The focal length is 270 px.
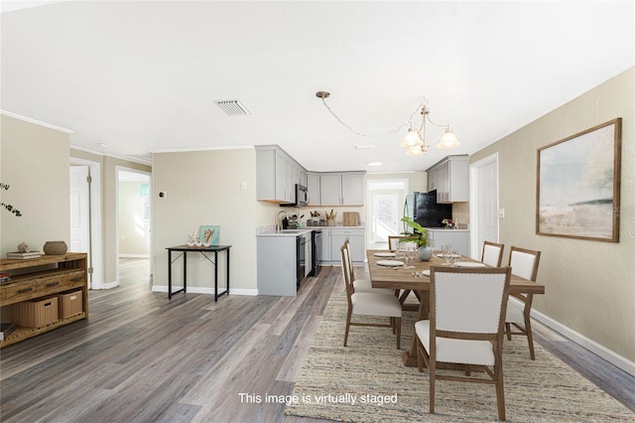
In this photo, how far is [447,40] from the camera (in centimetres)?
163

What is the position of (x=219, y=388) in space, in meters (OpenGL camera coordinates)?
(-0.69, -1.25, -1.89)

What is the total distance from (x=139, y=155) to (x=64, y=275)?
2.55 metres

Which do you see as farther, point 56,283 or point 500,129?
point 500,129

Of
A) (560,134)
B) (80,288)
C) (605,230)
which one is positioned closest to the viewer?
(605,230)

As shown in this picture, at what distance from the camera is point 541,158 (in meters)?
2.92

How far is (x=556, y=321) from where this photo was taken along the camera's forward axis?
2756 millimetres

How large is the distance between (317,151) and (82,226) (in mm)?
4071

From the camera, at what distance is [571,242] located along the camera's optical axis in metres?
2.54

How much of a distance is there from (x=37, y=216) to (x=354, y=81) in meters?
3.71

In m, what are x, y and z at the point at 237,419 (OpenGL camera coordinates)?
(-0.48, -1.24, -1.60)

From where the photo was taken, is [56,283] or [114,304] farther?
[114,304]

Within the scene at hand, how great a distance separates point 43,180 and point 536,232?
562 centimetres

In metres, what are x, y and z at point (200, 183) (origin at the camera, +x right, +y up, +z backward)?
(-1.86, 0.45, -4.28)

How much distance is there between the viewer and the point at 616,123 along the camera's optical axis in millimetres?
2078

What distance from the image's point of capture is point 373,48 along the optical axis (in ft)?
5.59

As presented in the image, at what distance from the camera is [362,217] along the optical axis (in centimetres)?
678

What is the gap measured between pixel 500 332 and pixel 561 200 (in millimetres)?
1900

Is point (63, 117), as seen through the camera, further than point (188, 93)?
Yes

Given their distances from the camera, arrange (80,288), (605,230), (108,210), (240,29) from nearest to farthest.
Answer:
(240,29), (605,230), (80,288), (108,210)

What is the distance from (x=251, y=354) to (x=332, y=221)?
4649 millimetres

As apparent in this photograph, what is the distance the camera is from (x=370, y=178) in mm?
6793

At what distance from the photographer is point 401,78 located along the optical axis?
208 cm
